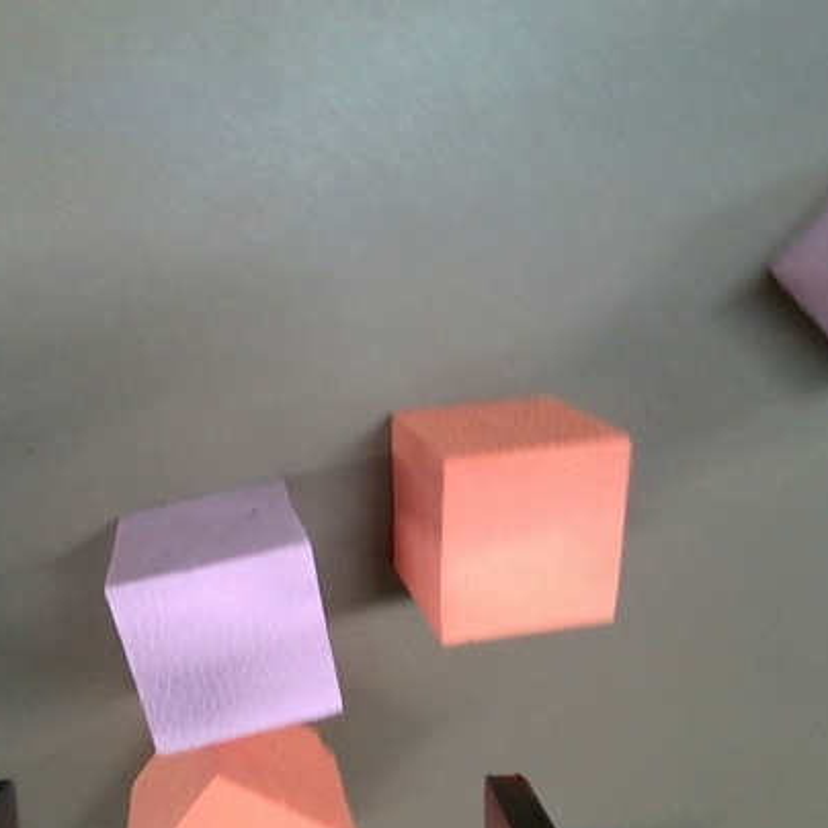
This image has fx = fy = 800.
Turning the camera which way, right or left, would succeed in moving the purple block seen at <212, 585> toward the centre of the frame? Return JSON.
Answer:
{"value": "left"}
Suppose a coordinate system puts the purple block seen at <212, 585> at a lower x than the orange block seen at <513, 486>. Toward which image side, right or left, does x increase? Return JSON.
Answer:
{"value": "right"}
